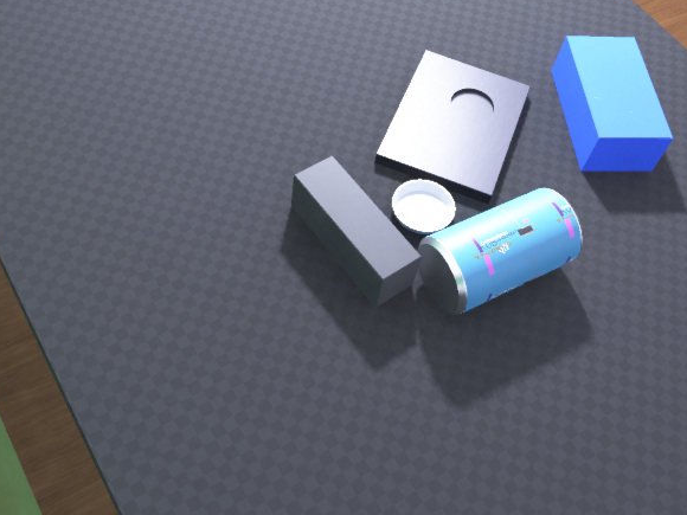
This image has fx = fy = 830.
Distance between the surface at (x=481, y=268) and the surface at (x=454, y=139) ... 7 inches
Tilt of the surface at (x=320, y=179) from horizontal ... 0 deg
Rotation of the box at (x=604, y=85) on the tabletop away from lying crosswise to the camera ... 86 deg
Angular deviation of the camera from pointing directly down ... 32 deg
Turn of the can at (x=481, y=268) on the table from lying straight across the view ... 29 deg
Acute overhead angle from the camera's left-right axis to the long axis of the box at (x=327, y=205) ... 53 deg
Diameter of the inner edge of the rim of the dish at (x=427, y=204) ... 2 inches
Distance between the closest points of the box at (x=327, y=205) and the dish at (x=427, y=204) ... 1 inch
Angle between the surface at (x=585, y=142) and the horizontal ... 90 deg
